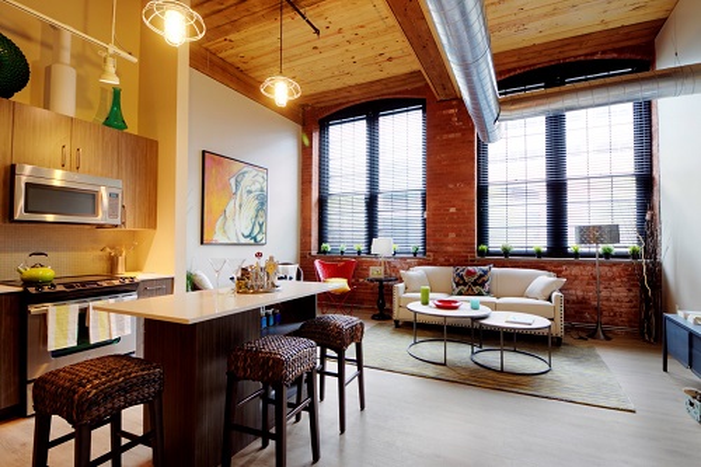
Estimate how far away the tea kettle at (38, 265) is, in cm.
271.5
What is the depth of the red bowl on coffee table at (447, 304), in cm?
387.6
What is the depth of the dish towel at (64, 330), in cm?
268.2
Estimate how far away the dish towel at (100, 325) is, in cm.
292.0
